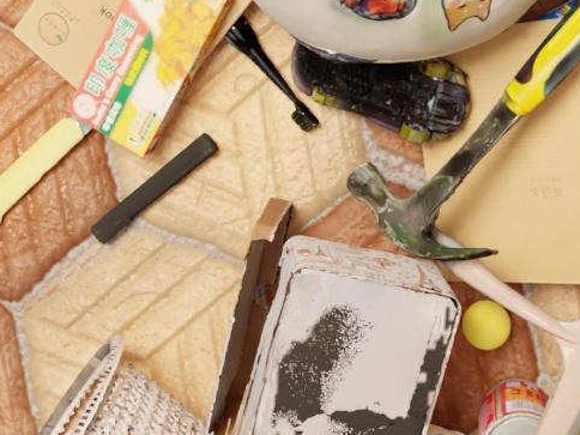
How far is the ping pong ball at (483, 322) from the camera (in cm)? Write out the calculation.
Opposite edges: (486, 299), (486, 350)
Real size ≈ 4.2 cm
Size in the image = 350 - 299 = 51 px
Focal length ≈ 1100 px
Distance from the camera = focal length × real size / size in the image = 1100 × 4.2 / 51 = 90.6 cm
